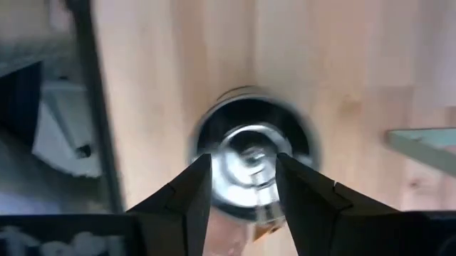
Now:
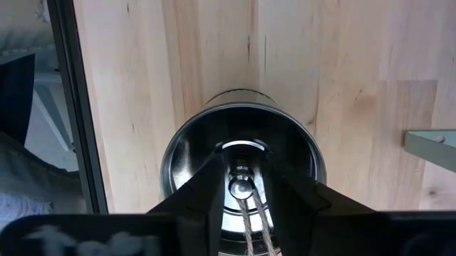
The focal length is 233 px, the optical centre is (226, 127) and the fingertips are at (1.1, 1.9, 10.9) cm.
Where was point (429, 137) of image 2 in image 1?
[409, 136]
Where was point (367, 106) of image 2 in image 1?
[353, 108]
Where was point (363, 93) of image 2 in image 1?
[349, 98]
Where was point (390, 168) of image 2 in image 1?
[376, 163]
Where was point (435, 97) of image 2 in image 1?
[412, 101]
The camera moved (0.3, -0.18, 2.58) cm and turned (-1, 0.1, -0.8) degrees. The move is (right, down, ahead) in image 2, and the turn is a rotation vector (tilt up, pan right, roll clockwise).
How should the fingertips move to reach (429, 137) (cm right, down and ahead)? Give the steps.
Same point in image 1: (409, 136)
Lens distortion: small
Corrected for the turn = (409, 136) rotated by (1, -0.1, 0.8) degrees = (408, 134)
Parallax in x = 408 - 429 = -21 px
Pixels from centre = 408 - 226 = 182 px
Depth = (focal length * move right - pixels from centre * move ahead) / parallax = (233 * 0.3 - 182 * 2.58) / (-21) = (69.9 - 469.56) / (-21) = -399.66 / (-21) = 19.0 cm
Right of the camera ≈ 16.8 cm
Down from the camera ≈ 0.9 cm
From the fingertips = (right, down, depth) - fingertips = (16.8, 0.9, 19.0) - (1.1, 1.9, 10.9) = (15.7, -1.0, 8.1) cm
Is that point where the fingertips would close? no
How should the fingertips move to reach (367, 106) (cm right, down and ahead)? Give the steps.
Same point in image 1: (353, 108)
Lens distortion: small
Corrected for the turn = (353, 108) rotated by (1, -0.1, 0.8) degrees = (353, 106)
Parallax in x = 353 - 367 = -14 px
Pixels from centre = 353 - 226 = 127 px
Depth = (focal length * move right - pixels from centre * move ahead) / parallax = (233 * 0.3 - 127 * 2.58) / (-14) = (69.9 - 327.66) / (-14) = -257.76 / (-14) = 18.4 cm
Right of the camera = (x - centre x) * depth / focal length = (367 - 226) * 18.4 / 233 = 11.1 cm
Down from the camera = (y - centre y) * depth / focal length = (106 - 127) * 18.4 / 233 = -1.7 cm
From the fingertips = (right, down, depth) - fingertips = (11.1, -1.7, 18.4) - (1.1, 1.9, 10.9) = (10.0, -3.6, 7.5) cm
Is that point where the fingertips would close? no
